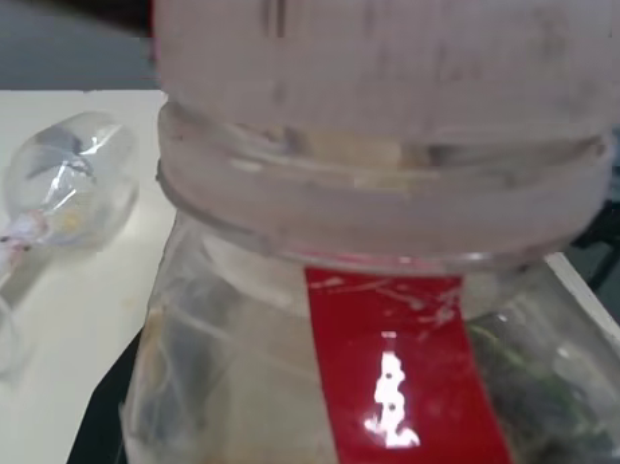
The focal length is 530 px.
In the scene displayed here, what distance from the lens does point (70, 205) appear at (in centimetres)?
29.1

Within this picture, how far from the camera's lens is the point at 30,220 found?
0.883 ft

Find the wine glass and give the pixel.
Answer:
(12, 244)

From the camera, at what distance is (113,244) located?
1.046 feet

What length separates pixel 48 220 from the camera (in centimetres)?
28.0

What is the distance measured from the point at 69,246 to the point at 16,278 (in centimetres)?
3.4

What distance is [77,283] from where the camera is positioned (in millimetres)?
288

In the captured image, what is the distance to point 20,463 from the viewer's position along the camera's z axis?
19.6 cm

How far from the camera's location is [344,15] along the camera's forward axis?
72mm

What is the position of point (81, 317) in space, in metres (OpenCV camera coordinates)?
(-0.119, 0.045, 0.266)

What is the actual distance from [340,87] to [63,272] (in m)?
0.267

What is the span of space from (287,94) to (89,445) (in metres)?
0.053

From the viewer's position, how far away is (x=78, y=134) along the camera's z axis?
0.995ft

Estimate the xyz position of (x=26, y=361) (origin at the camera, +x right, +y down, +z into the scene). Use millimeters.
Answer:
(-134, 62, 240)
